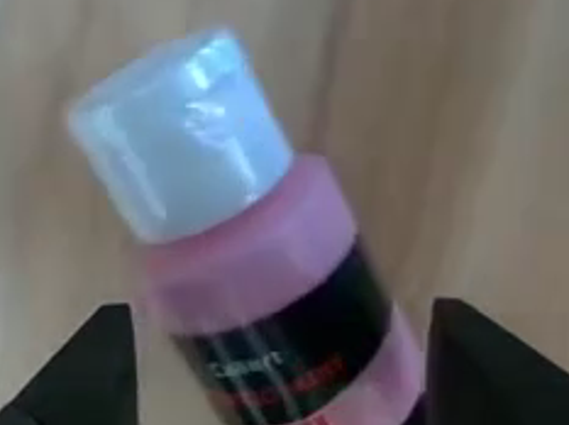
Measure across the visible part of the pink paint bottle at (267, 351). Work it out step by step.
Actual size ≈ 3.1 cm
Endpoints: (202, 385), (385, 292)
Size in the image = √((385 - 202)² + (385 - 292)²) = 205 px
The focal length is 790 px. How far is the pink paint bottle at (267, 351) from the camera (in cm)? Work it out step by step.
Depth = focal length · actual size / size in the image = 790 · 3.1 / 205 = 11.9 cm
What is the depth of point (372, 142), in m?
0.137
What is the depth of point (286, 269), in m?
0.109
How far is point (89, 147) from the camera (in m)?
0.111
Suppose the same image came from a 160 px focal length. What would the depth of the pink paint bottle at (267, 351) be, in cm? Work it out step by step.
Depth = focal length · actual size / size in the image = 160 · 3.1 / 205 = 2.4 cm
